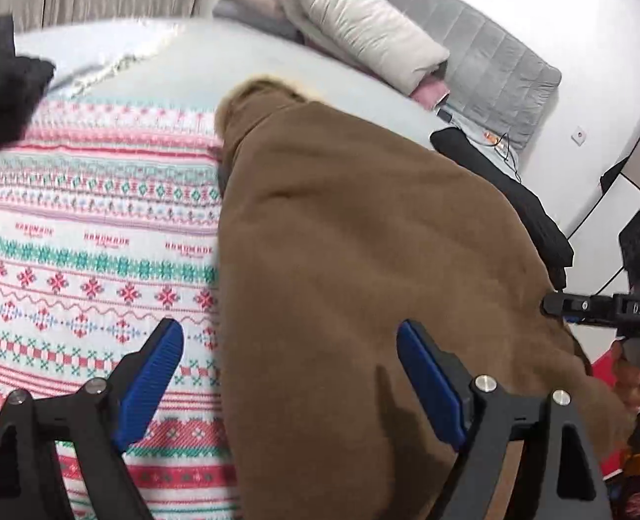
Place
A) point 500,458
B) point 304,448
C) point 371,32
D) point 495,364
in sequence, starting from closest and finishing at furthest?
point 500,458, point 304,448, point 495,364, point 371,32

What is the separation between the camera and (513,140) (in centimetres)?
137.7

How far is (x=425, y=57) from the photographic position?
3.634 feet

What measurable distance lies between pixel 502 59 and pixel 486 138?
1.636 ft

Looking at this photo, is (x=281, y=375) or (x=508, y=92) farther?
(x=508, y=92)

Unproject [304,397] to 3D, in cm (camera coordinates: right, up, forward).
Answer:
(-0.5, -5.3, 10.9)

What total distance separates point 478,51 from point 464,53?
93mm

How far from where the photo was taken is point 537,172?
56.86 inches

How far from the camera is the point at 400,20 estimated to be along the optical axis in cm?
106.0

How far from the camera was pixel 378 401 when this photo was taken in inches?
4.41

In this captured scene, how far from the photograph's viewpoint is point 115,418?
55 millimetres

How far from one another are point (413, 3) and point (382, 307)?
6.205 ft

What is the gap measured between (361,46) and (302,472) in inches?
55.88

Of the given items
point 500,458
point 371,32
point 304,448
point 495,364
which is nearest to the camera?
point 500,458

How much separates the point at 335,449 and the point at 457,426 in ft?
0.172

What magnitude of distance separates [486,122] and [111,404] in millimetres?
1805

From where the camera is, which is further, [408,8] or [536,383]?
[408,8]

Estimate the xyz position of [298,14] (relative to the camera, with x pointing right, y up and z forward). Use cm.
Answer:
(-6.5, 107.2, 100.3)

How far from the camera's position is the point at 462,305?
155 millimetres

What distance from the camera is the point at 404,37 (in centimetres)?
107.7

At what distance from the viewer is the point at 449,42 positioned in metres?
1.243

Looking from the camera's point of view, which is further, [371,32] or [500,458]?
[371,32]

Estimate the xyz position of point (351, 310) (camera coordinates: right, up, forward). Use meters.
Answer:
(0.014, -0.023, 0.136)
